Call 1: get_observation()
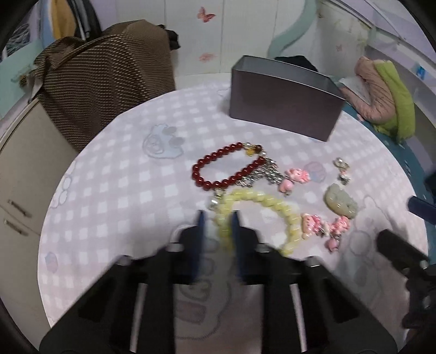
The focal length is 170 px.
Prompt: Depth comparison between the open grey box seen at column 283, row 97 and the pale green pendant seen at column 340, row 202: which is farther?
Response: the open grey box

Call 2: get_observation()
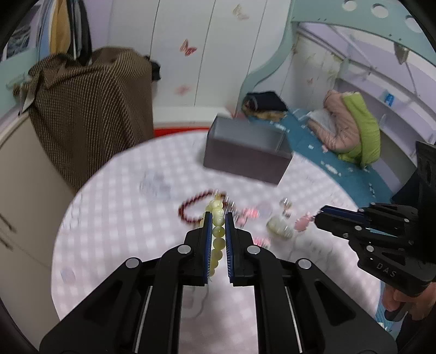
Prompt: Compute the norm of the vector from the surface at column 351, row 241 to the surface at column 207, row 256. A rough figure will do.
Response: roughly 13 cm

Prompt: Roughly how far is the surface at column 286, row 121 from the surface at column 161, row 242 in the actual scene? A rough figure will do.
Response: roughly 142 cm

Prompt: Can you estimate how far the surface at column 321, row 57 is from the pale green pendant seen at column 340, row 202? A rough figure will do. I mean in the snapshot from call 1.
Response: roughly 161 cm

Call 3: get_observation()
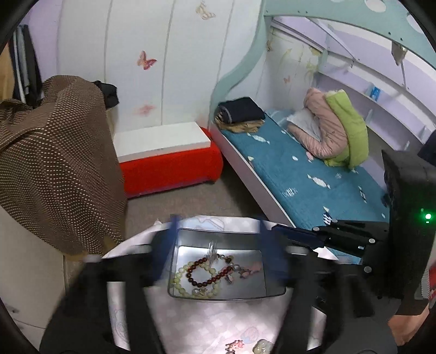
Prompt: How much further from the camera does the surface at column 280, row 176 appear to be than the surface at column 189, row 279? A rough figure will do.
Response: roughly 66 cm

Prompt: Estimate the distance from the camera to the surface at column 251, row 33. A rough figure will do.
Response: roughly 89 cm

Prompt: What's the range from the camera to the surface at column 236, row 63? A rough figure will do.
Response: roughly 104 cm

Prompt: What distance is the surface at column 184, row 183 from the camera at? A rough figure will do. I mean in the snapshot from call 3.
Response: roughly 119 cm

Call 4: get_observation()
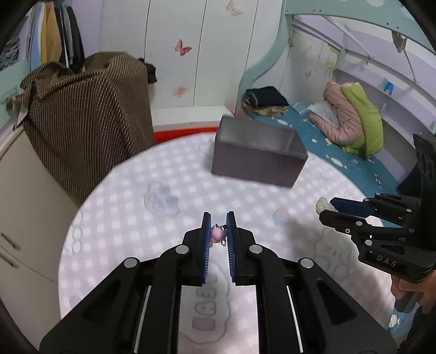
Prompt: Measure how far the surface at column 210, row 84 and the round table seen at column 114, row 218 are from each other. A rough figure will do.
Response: roughly 128 cm

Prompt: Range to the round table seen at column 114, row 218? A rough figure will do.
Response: roughly 19 cm

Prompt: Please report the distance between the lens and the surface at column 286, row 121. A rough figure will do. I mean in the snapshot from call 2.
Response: roughly 132 cm

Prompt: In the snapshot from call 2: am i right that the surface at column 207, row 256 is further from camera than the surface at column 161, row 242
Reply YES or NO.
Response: NO

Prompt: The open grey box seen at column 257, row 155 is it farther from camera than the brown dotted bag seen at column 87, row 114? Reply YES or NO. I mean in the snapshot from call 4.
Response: NO

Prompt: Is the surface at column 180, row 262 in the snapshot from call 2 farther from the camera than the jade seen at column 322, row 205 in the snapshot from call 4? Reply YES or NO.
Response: NO

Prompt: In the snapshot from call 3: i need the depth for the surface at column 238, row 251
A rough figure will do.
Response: roughly 26 cm

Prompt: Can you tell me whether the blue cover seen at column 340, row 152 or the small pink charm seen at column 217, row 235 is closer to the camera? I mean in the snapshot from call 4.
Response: the small pink charm

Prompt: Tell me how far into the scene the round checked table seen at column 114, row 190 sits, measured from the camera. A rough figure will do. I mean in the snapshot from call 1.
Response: roughly 14 cm

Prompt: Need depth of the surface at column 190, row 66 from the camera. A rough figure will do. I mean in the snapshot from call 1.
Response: roughly 106 cm

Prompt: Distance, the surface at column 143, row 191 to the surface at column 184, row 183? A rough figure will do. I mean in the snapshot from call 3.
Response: roughly 30 cm

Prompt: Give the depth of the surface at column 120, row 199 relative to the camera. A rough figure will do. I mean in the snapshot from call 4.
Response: roughly 22 cm

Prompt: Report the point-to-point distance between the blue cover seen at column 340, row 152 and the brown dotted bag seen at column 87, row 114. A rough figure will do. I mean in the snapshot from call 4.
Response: roughly 147 cm

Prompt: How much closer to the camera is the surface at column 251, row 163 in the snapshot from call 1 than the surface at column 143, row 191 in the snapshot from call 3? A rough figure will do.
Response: 90 cm

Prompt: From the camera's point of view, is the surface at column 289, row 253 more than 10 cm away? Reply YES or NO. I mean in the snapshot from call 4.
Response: YES

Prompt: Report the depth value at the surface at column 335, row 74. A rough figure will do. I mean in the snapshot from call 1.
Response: roughly 113 cm

